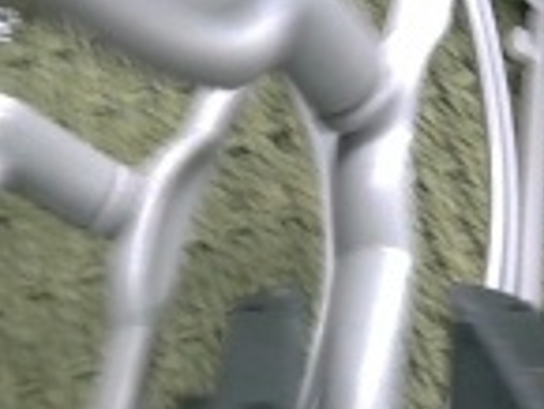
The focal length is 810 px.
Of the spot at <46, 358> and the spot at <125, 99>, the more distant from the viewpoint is the spot at <125, 99>.
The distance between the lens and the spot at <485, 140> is 23.5 cm.
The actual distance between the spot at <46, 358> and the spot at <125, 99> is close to 8.4 cm.
